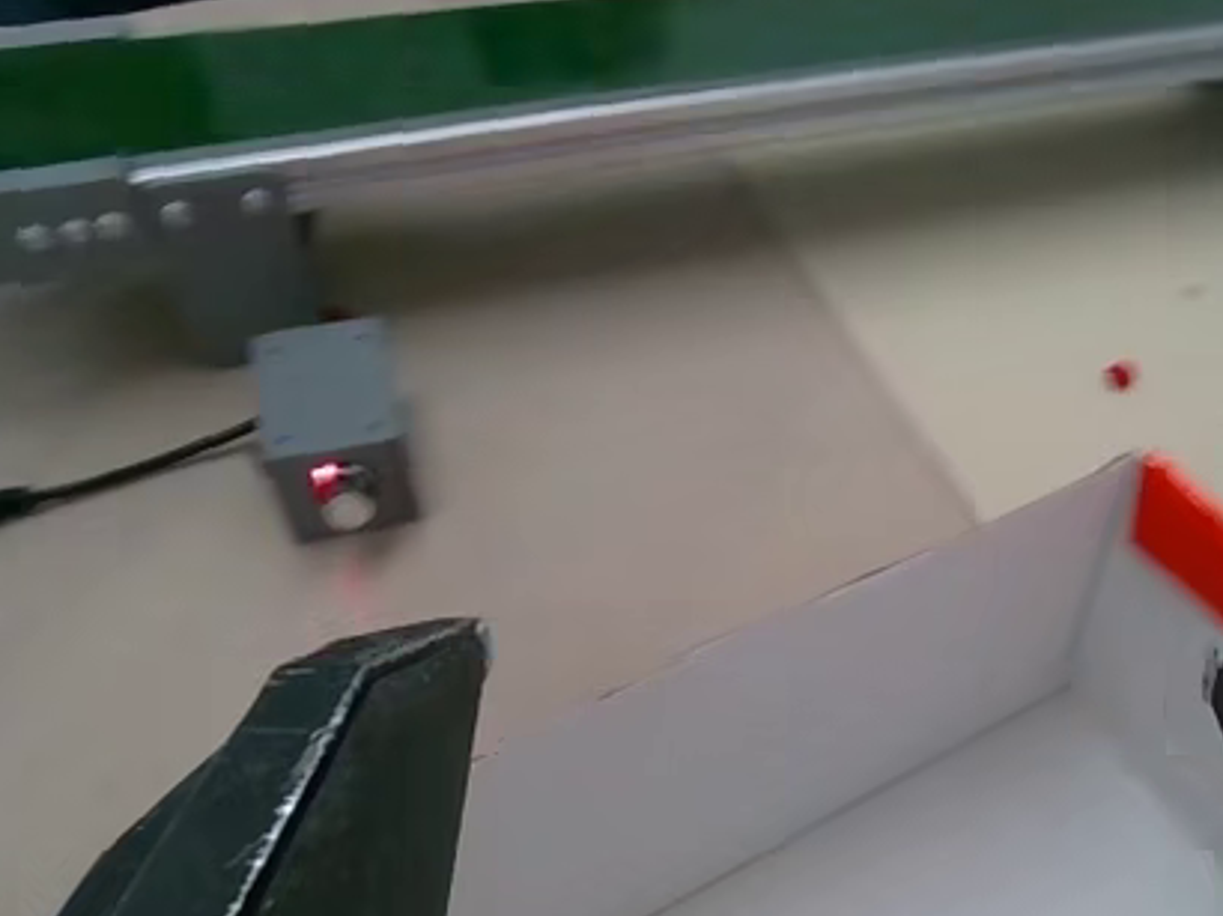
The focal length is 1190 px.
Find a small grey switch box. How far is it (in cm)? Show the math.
Pixel: (338, 460)
Edges: (260, 440), (404, 419)
Apparent span = √((404 - 260)² + (440 - 419)²) = 146 px
Real span ≈ 3.9 cm
Distance from the camera = focal length × real span / apparent span = 1190 × 3.9 / 146 = 31.8 cm
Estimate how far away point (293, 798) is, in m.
0.065
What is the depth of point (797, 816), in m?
0.277
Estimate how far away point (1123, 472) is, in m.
0.256
